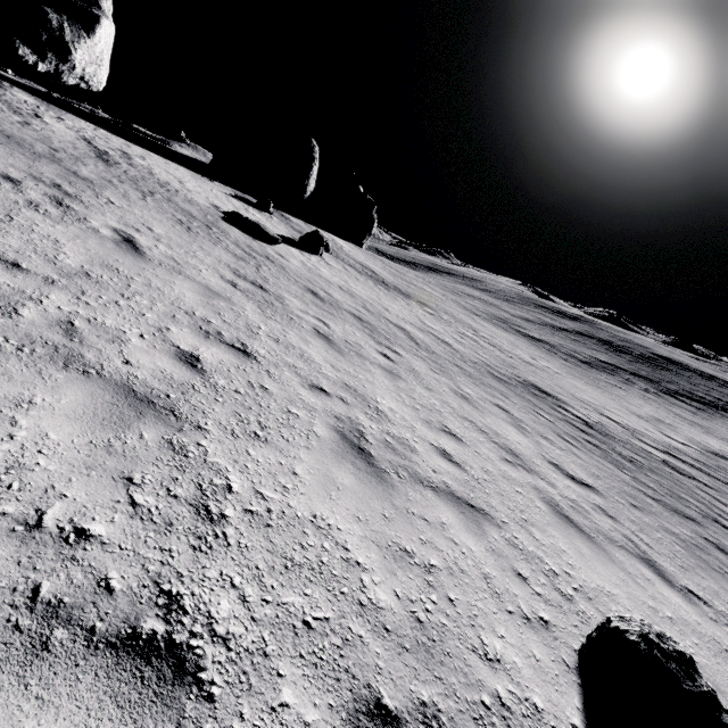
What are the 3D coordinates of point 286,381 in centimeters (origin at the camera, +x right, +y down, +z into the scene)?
(-117, 27, 547)

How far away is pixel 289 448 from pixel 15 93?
20543 mm

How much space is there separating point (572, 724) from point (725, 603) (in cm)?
601

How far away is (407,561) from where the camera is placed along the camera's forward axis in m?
3.50

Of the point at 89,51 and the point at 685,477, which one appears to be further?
the point at 685,477

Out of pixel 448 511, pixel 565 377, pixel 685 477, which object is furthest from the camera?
pixel 565 377

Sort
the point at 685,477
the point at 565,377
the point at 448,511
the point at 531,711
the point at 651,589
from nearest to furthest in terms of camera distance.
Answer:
the point at 531,711, the point at 448,511, the point at 651,589, the point at 685,477, the point at 565,377

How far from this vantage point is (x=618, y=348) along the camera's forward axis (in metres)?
48.4

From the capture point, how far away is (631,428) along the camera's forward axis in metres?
18.5

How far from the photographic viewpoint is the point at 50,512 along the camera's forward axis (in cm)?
226

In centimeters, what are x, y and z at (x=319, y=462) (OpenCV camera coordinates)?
(-51, 112, 415)

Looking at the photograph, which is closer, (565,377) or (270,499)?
(270,499)

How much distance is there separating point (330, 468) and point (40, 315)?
3.48m

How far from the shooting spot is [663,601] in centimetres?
541

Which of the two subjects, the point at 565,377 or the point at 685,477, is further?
the point at 565,377

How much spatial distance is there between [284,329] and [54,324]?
4.01m

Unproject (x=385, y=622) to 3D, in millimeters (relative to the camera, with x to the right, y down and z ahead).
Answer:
(162, 1995, 2807)

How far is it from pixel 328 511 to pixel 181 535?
54.0 inches

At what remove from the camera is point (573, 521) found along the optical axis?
20.8ft

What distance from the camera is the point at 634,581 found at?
18.0 feet

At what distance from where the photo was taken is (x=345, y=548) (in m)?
3.24

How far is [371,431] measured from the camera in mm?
5484

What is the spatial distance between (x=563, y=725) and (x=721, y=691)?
3.08m
